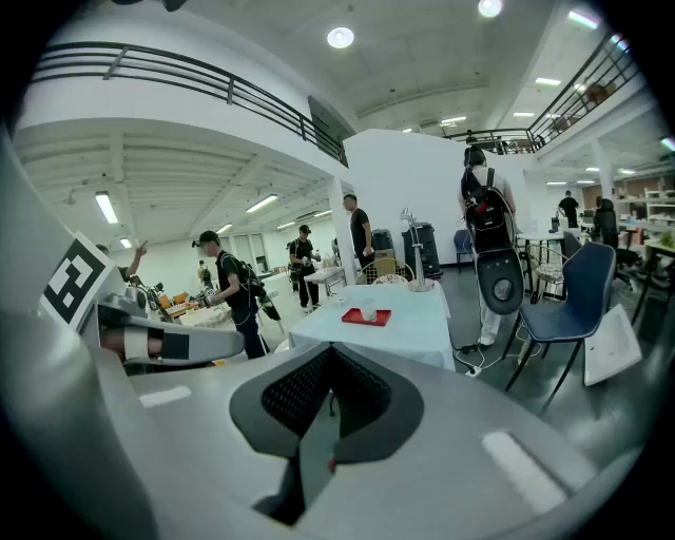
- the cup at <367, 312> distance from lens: 0.58 m.
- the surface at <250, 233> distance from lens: 5.37 m.
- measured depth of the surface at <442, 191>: 2.72 m.
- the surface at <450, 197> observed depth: 2.67 m.
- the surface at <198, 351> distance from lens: 0.09 m.
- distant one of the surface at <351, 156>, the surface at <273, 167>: The surface at <351, 156>.
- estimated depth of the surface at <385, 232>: 2.96 m.
